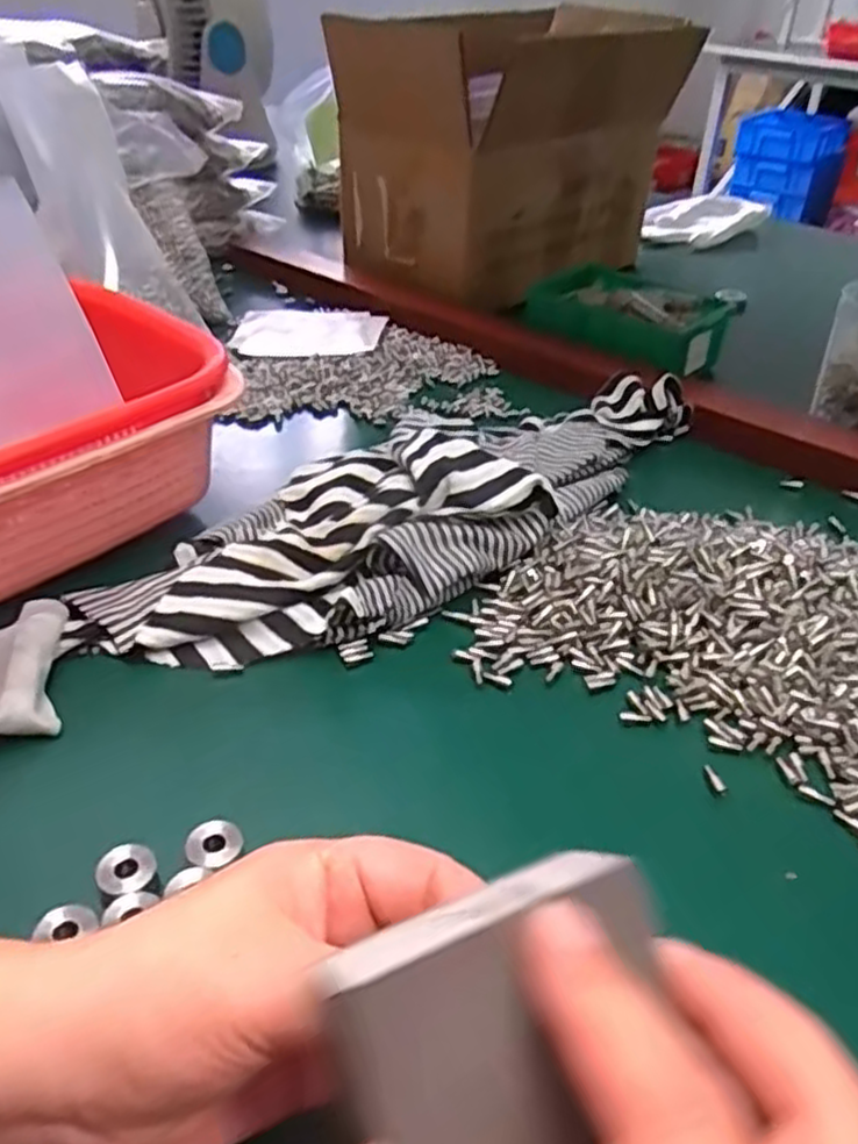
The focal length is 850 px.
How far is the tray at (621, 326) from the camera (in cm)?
69.3
